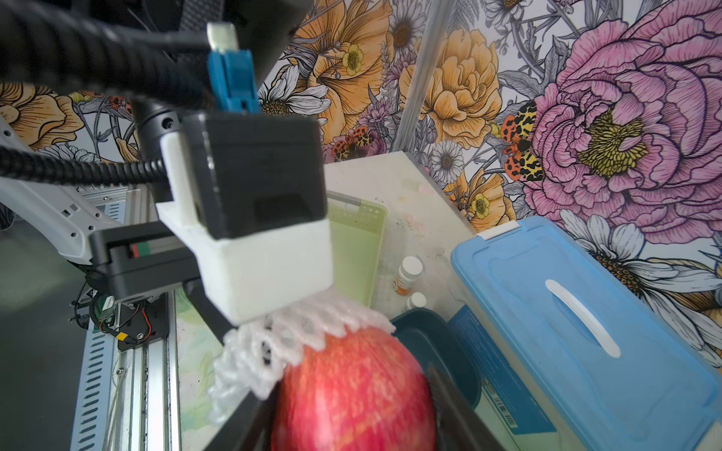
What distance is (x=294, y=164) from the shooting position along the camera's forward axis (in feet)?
0.21

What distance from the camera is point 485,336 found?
0.40 m

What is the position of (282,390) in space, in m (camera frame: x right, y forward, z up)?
(-0.023, 0.082, -0.047)

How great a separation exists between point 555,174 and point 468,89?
289 millimetres

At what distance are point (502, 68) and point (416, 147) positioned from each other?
33.7cm

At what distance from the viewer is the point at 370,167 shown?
0.79m

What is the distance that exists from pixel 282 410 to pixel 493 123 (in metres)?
0.71

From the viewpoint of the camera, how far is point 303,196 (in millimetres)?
67

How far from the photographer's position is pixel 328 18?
0.56 meters

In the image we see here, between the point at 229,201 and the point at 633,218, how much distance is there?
0.63 metres

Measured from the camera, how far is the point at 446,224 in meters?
0.69

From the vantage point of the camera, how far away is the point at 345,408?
7.4 centimetres

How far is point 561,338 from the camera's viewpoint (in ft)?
1.12

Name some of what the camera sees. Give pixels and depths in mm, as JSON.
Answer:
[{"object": "bare apple", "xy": [351, 394], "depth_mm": 75}]

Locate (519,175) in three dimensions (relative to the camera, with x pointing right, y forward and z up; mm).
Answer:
(381, 584, 130)

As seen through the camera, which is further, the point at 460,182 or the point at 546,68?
the point at 460,182

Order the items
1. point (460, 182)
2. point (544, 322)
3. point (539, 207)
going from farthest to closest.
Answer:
point (460, 182), point (539, 207), point (544, 322)

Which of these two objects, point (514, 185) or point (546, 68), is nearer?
point (546, 68)
